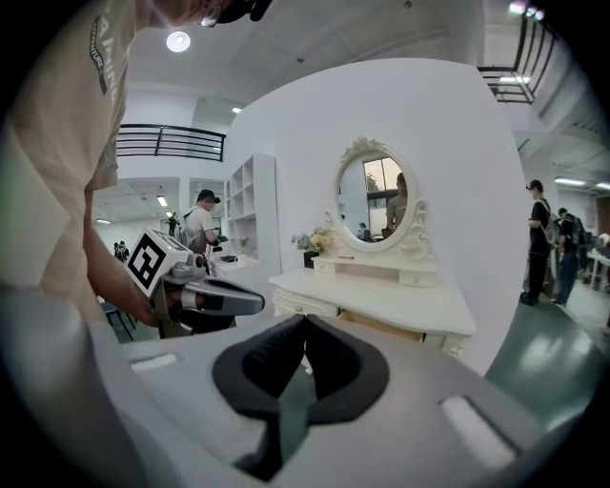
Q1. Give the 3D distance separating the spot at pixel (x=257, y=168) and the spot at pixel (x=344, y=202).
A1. About 3.3ft

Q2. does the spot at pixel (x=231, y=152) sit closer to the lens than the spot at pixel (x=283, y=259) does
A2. No

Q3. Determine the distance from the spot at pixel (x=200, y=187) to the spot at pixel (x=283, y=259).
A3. About 10.5ft

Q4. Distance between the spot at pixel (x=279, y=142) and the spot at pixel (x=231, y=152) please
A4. About 6.1ft

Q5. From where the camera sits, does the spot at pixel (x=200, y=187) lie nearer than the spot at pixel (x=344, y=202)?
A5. No

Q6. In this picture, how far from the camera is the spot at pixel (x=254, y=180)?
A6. About 4.5ft

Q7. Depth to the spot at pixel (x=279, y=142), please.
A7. About 4.7ft

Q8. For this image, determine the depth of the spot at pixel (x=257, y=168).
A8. About 4.6ft

